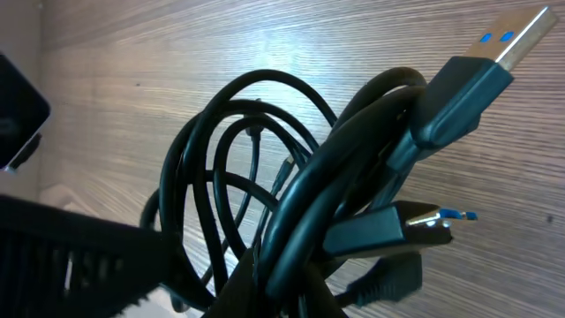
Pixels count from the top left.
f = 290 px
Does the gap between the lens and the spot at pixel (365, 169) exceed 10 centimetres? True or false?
false
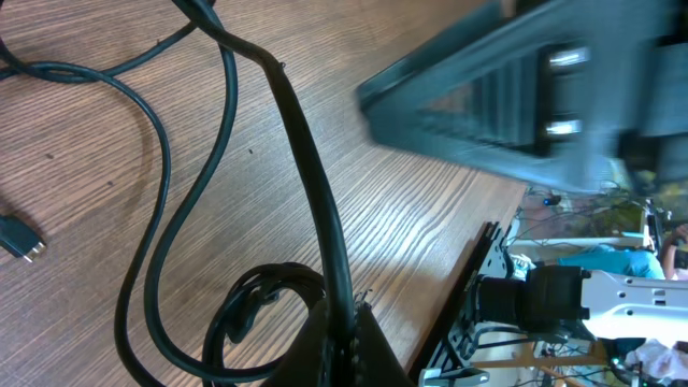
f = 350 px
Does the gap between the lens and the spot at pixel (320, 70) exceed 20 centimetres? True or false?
true
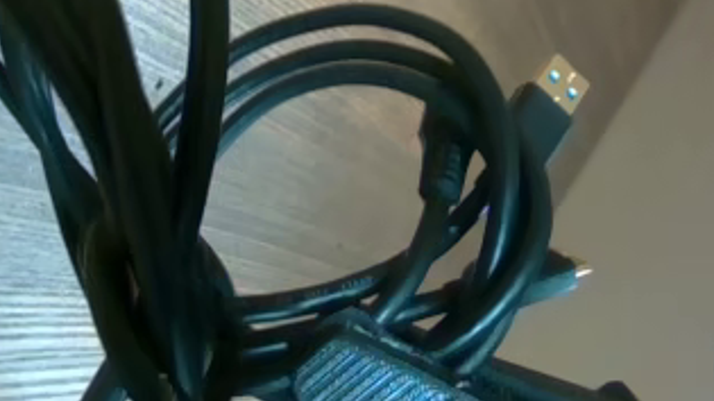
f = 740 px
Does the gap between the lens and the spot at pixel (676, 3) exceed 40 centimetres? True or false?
true
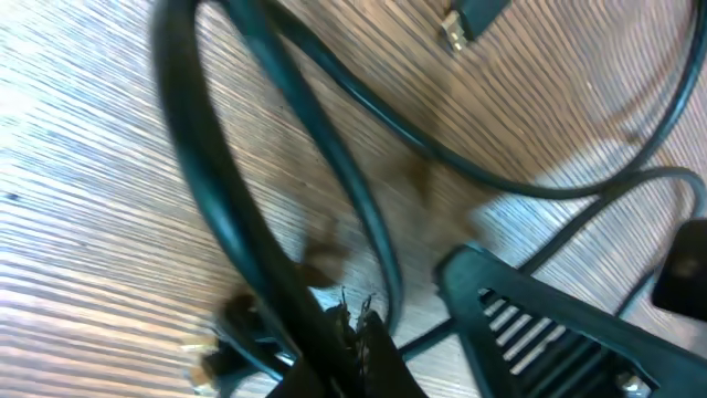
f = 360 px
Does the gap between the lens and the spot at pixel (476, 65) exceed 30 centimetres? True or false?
false
